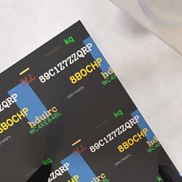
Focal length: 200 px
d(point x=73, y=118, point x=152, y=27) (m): 0.11
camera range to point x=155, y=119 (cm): 19
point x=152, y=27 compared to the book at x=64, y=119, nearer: book at x=64, y=119
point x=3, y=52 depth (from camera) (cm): 18
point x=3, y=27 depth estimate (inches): 7
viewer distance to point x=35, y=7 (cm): 17
